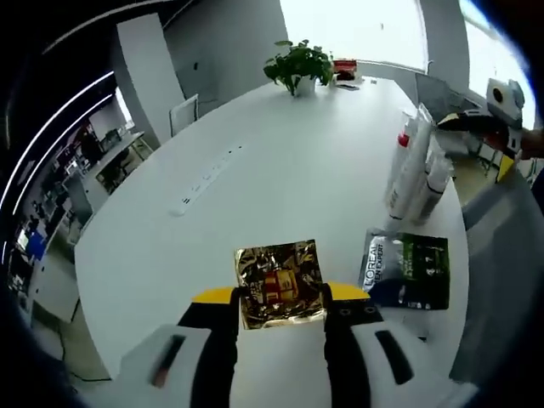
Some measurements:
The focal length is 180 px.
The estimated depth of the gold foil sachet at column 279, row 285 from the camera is 11.3 cm.
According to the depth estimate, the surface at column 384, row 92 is 79.5 cm from the camera.
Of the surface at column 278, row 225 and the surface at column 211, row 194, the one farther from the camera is the surface at column 211, row 194.
